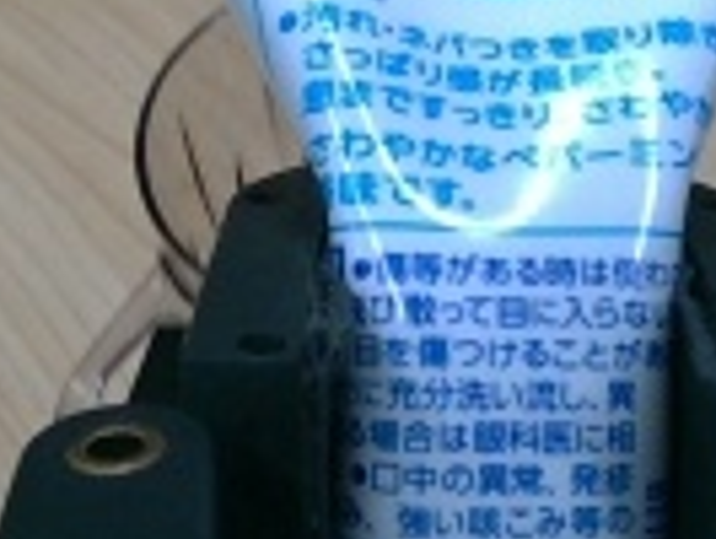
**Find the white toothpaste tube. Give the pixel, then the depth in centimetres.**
(x=487, y=88), 9.1 centimetres

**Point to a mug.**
No mug in this image.

